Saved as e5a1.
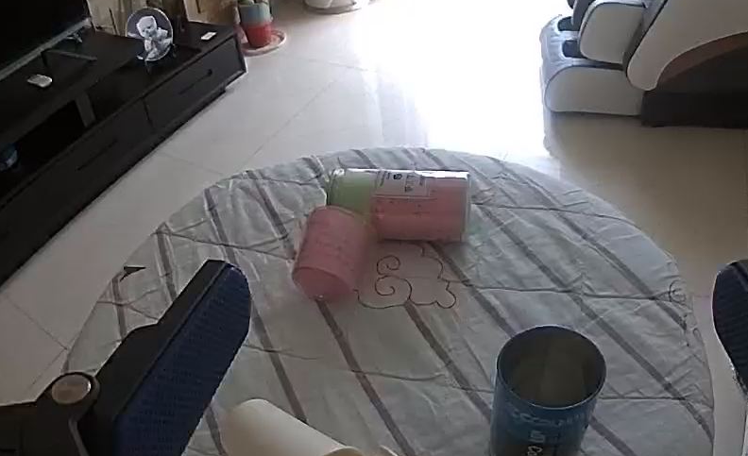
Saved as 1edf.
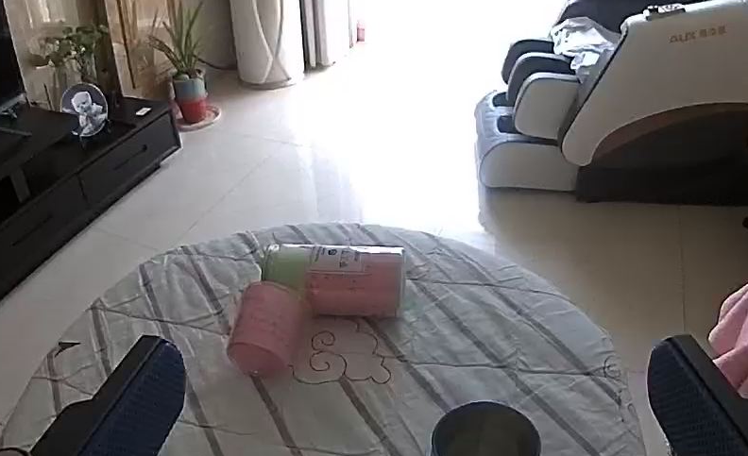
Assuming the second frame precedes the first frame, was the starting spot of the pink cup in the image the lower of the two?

Yes.

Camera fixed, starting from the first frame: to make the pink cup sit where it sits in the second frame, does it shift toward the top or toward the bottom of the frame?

Toward the bottom.

